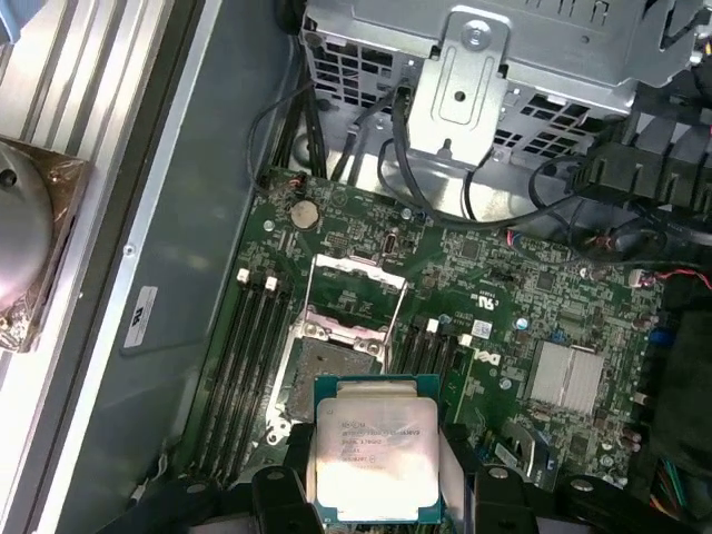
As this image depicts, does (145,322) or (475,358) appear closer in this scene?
(145,322)

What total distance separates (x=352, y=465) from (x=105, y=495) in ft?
0.53

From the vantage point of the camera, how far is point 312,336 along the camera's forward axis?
311 millimetres

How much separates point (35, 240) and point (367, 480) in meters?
0.31

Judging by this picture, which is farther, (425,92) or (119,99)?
(119,99)

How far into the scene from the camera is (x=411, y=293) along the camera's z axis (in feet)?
1.05

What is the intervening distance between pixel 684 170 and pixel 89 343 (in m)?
0.31

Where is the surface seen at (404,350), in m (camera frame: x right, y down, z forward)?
(0.036, 0.056, 0.311)

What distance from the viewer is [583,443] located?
12.17 inches

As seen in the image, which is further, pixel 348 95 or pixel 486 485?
pixel 348 95

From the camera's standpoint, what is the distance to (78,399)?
0.557 feet

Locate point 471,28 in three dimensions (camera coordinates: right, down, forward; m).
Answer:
(0.066, -0.137, 0.247)

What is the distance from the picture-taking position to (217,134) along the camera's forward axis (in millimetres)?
232

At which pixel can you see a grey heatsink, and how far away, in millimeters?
(569, 376), 301 millimeters

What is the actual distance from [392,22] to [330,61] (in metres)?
0.05

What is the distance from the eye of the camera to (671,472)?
0.28m

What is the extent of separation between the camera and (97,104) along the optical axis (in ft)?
1.17

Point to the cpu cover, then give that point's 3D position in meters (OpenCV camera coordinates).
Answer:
(381,274), at (0.020, 0.002, 0.314)

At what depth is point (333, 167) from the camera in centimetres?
34.3
